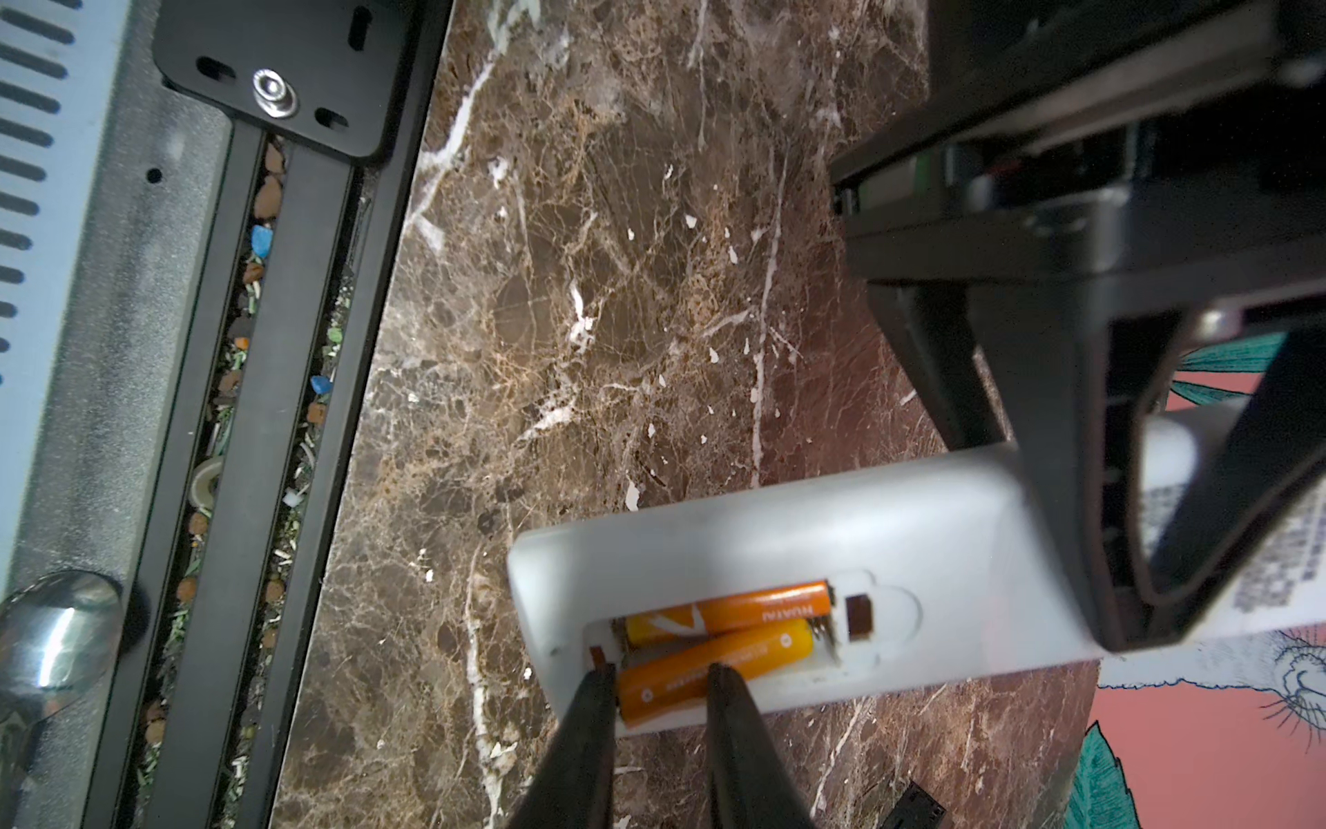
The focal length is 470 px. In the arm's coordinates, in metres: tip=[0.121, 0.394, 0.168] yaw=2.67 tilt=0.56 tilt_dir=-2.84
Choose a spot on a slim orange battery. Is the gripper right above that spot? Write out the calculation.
Slim orange battery: at (725, 614)
Spot straight below the gripper: (652, 695)
Offset right in the picture ~ 0.015 m
Offset up in the picture ~ 0.014 m
Picture right, in the arm's axes = (cos(yaw), sin(yaw)) = (cos(2.67), sin(2.67)) = (-0.891, 0.454)
Picture up, in the arm's axes = (-sin(yaw), cos(yaw)) = (-0.454, -0.891)
Move = offset right * picture right + offset up * picture up = 0.015 * (-0.891, 0.454) + 0.014 * (-0.454, -0.891) = (-0.020, -0.006) m
New position = tip + move = (0.121, 0.394) + (-0.020, -0.006) = (0.101, 0.388) m
Distance to move = sqrt((-0.020)**2 + (-0.006)**2) = 0.021 m
Lined up (within 0.02 m)? 0.021 >= 0.02, so no
